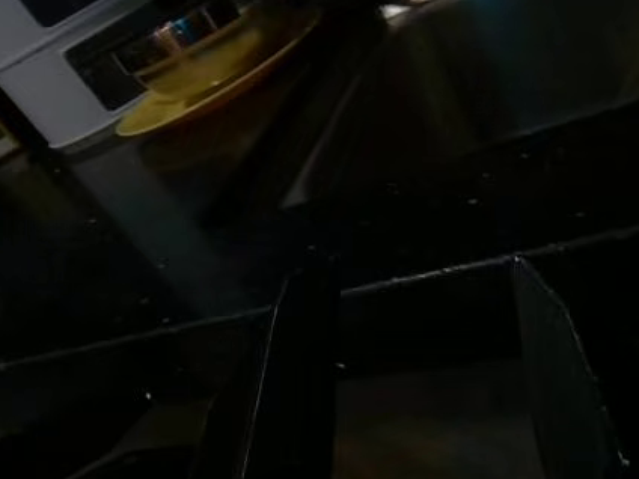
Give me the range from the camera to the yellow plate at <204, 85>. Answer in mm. Approximately 503 mm.
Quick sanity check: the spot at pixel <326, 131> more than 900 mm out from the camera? No.
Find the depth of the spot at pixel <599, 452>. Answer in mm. The spot at pixel <599, 452> sits about 69 mm away.
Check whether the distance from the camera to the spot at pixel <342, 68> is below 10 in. No.
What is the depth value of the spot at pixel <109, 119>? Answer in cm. I'd estimate 63.6 cm.
